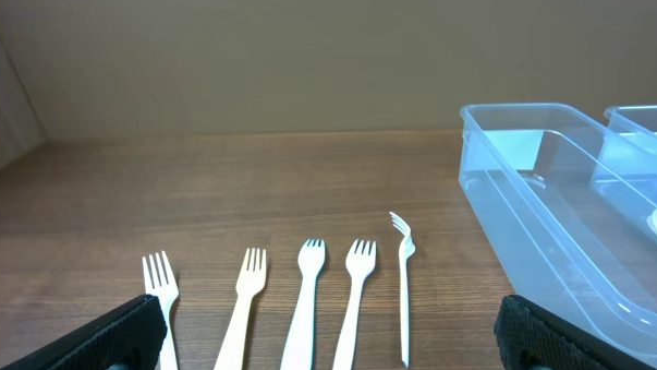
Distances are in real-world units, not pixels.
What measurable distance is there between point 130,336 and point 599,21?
0.685m

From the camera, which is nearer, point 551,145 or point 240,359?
point 240,359

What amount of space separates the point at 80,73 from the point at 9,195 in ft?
0.737

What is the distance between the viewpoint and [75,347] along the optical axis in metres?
0.065

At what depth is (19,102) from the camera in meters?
0.593

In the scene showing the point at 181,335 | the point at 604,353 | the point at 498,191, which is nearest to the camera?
the point at 604,353

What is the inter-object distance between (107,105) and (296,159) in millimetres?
359

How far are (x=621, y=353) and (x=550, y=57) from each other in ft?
2.019

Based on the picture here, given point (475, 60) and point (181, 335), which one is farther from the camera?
point (475, 60)

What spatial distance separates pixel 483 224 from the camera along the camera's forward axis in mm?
382

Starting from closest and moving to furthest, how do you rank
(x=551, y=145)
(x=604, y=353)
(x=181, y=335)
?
(x=604, y=353)
(x=181, y=335)
(x=551, y=145)

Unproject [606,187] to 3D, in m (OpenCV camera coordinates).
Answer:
(0.315, 0.002, 0.392)

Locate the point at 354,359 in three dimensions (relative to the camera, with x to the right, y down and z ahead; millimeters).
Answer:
(20, 130, 263)

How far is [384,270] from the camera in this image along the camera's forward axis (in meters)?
0.338

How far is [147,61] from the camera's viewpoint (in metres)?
0.574

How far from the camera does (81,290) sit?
0.333m

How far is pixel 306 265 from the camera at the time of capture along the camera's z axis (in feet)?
1.112

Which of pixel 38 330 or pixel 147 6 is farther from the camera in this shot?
pixel 147 6

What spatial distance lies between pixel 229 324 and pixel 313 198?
195 mm

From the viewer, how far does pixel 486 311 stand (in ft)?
0.961

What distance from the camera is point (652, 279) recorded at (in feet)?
1.025

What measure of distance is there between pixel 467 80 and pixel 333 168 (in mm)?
272

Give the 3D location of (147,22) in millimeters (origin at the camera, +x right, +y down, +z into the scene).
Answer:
(-277, -249, 541)
